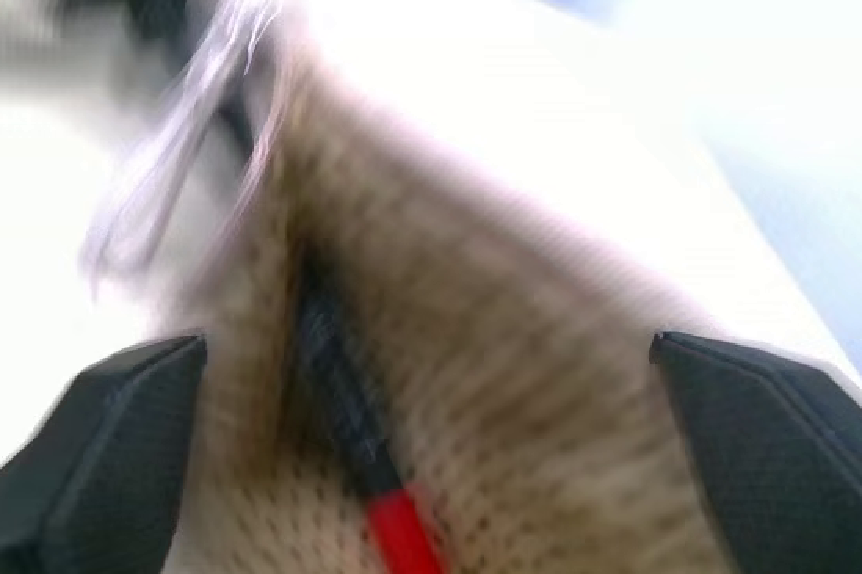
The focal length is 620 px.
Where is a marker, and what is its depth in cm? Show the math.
Pixel: (358, 427)
Opposite edges: (335, 445), (386, 425)
Size in the image = sqrt((386 - 335)^2 + (445 - 425)^2) = 55 px
True size: about 1.5 cm
Depth = focal length * true size / size in the image = 620 * 1.5 / 55 = 16.9 cm
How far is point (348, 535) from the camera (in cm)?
16.4
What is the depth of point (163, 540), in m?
0.08
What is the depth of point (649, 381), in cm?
10.1
